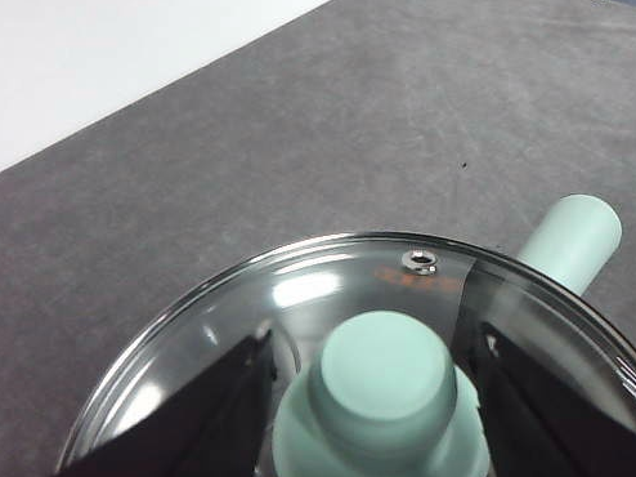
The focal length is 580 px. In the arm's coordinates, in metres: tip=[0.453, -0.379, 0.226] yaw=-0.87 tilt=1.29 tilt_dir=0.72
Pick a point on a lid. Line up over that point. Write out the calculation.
Lid: pixel (305, 286)
Where the gripper would land: (378, 343)
Gap right in the image ~ -0.026 m
Gap up in the image ~ 0.057 m
Image right, in the arm's axes = (cos(yaw), sin(yaw)) = (cos(-0.87), sin(-0.87)) = (0.645, -0.764)
Image up, in the arm's axes = (-sin(yaw), cos(yaw)) = (0.764, 0.645)
Move = gap right * image right + gap up * image up = -0.026 * (0.645, -0.764) + 0.057 * (0.764, 0.645) = (0.027, 0.057) m
New position = tip + move = (0.453, -0.379) + (0.027, 0.057) = (0.480, -0.322) m
Distance to move = sqrt(0.027**2 + 0.057**2) = 0.063 m
Lined up already (within 0.02 m)? 0.063 >= 0.02, so no
